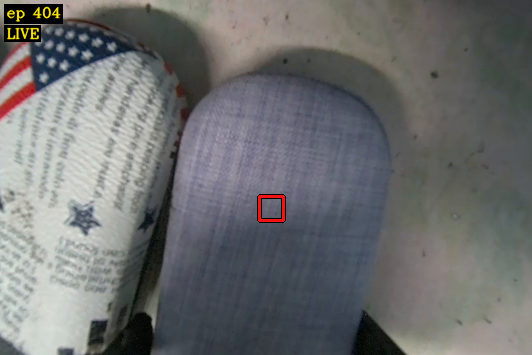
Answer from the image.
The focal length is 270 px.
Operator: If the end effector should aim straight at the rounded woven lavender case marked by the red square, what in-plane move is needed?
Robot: Move 0.007 metres right and 0.047 metres up to align with the rounded woven lavender case marked by the red square.
